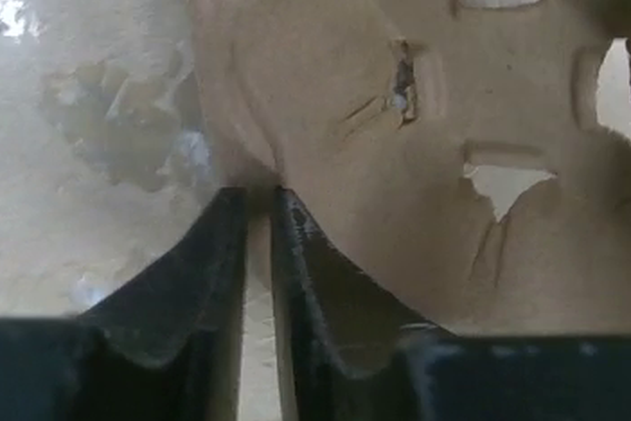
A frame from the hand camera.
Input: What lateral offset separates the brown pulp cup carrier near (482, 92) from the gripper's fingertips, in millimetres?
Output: right 52 millimetres
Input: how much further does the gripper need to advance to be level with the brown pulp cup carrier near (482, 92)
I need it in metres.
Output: 0.026 metres
